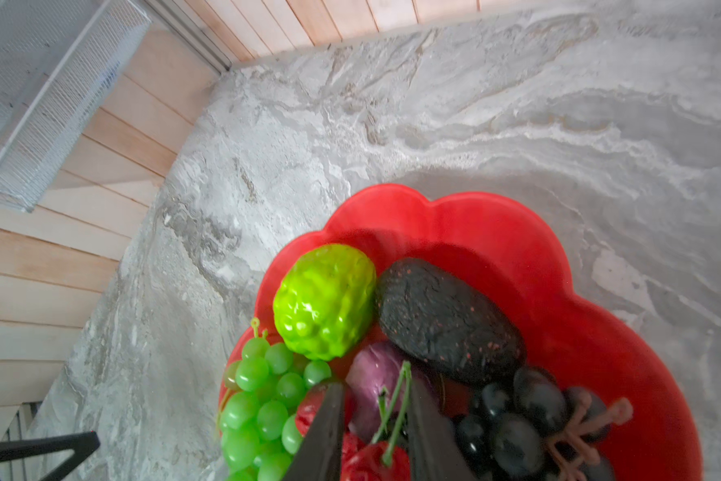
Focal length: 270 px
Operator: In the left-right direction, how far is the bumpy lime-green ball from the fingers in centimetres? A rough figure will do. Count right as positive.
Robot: -3
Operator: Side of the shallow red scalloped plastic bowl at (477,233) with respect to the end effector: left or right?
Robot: right
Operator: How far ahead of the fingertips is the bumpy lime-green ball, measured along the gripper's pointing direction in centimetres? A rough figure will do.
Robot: 6
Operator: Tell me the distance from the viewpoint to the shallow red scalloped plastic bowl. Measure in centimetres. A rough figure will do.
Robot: 17
